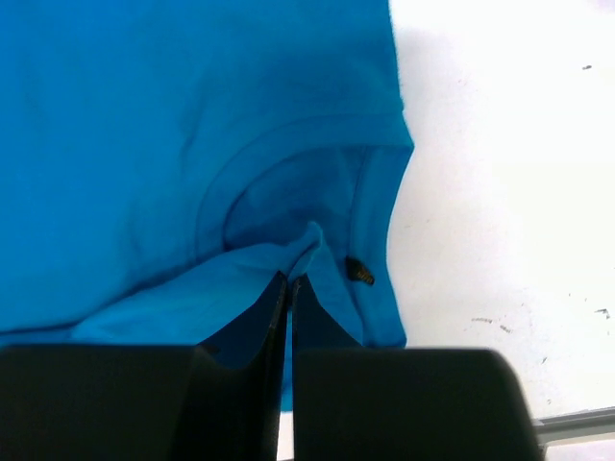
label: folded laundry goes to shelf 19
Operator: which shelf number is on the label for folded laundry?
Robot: shelf 19
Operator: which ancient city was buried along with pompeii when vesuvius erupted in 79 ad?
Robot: herculaneum was buried in the same eruption.
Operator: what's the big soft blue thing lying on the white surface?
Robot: a piece of fabric clothing
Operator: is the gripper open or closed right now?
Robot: it's closed, with the finger tips together.
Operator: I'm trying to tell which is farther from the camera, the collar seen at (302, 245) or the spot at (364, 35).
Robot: the collar seen at (302, 245)
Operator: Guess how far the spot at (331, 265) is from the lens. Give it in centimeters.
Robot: 20.2 centimetres
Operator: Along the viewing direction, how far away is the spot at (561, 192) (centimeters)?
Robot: 20.6 centimetres
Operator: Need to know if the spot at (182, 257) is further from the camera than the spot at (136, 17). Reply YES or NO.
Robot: YES
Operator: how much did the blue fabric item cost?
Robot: can't tell from the photo
